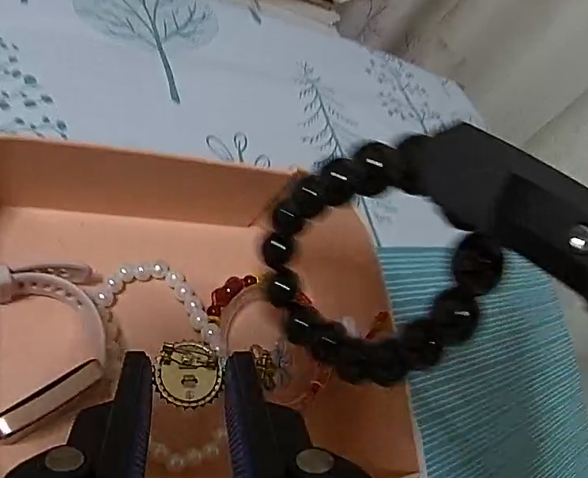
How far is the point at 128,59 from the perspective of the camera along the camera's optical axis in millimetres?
248

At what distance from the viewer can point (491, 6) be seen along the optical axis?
535mm

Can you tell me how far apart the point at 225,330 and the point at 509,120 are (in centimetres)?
49.6

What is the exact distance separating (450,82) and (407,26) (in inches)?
9.98

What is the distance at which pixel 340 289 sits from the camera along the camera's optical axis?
0.215 metres

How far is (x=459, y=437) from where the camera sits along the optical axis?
0.258 m

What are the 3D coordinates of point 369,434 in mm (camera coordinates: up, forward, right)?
(-80, 191, 35)

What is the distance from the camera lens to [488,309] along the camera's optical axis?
33.0 cm

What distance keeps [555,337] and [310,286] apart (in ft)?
0.899

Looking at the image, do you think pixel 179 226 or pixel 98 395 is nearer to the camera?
pixel 98 395

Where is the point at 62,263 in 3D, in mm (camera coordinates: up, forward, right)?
(-9, 160, -82)

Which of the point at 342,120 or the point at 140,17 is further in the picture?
the point at 342,120

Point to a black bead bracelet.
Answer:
(373,263)

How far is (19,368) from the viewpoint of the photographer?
5.82 inches

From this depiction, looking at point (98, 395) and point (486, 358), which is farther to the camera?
point (486, 358)

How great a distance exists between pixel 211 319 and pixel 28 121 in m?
0.124

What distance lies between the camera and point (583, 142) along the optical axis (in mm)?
442

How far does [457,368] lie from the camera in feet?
0.921

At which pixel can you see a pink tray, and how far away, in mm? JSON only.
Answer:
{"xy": [57, 176], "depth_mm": 164}

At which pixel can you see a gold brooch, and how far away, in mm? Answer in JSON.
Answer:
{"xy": [187, 382], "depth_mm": 122}
